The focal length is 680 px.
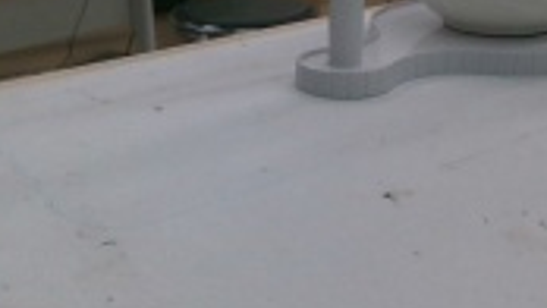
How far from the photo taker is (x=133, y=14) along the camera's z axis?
206.3cm

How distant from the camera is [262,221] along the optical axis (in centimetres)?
26.1

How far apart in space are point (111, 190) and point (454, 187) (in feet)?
0.47

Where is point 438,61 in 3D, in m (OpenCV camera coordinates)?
(0.101, -0.057, 0.427)

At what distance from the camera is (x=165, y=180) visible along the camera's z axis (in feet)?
0.96

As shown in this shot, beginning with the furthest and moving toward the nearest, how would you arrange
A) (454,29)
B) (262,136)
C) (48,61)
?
(48,61), (454,29), (262,136)

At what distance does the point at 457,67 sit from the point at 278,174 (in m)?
0.18

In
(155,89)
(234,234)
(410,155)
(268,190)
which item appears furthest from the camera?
(155,89)

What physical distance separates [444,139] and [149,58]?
220 millimetres

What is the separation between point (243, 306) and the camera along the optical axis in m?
0.21

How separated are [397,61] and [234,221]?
7.52 inches

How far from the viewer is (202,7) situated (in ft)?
4.87

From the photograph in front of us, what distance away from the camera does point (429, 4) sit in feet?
1.52

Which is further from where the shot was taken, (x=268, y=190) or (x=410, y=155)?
(x=410, y=155)

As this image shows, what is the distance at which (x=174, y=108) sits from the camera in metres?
0.38

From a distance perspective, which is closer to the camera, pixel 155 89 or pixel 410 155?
pixel 410 155

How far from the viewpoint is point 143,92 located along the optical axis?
397 millimetres

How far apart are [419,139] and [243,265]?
137mm

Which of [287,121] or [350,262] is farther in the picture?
[287,121]

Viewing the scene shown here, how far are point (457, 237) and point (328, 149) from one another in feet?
0.29

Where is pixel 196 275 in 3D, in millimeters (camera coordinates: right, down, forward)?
(-26, 41, 228)

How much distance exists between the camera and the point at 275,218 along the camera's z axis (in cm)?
26.3

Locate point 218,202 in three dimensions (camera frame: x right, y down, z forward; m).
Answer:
(-0.023, 0.020, 0.275)
